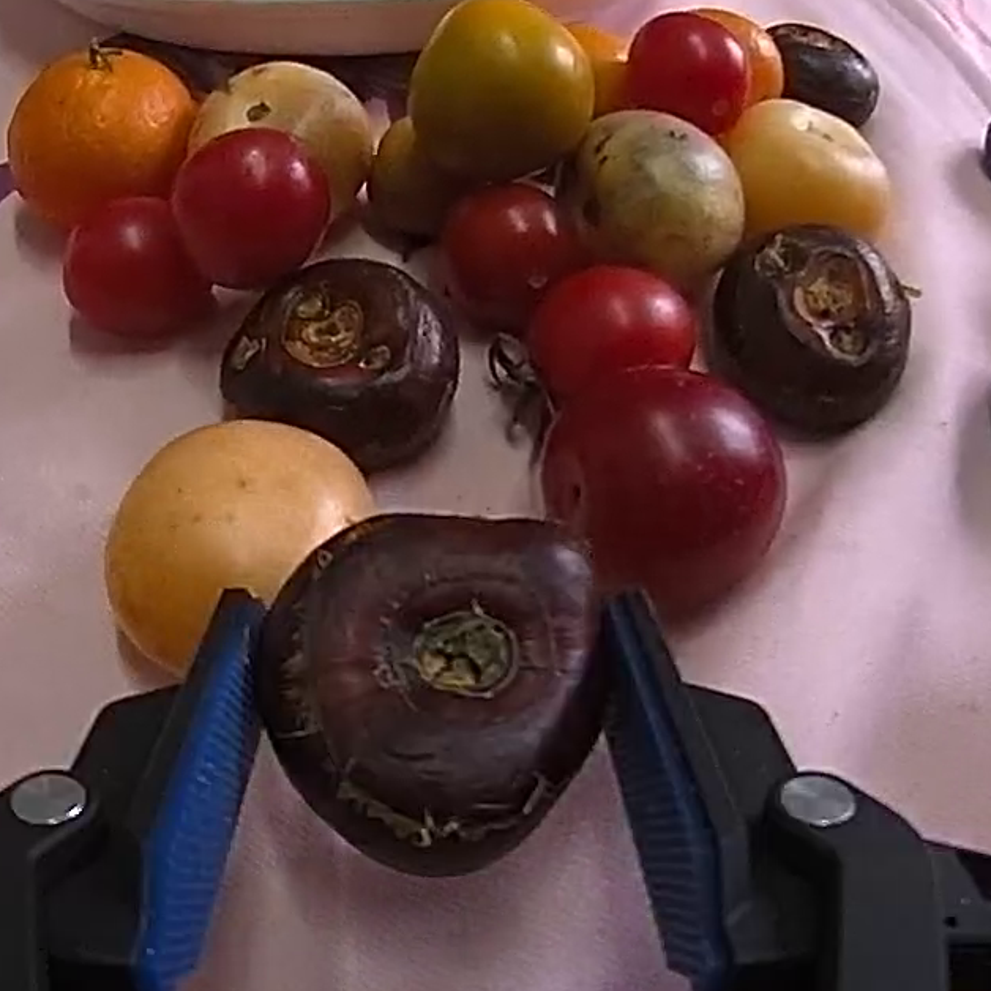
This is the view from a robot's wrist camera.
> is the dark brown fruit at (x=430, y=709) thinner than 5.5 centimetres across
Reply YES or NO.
YES
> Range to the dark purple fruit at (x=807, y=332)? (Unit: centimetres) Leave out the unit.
17.6
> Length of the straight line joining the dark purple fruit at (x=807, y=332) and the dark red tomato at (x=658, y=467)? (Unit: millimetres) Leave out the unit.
57
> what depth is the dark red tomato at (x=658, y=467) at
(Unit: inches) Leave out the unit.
5.5
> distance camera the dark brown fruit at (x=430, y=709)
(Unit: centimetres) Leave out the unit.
10.2
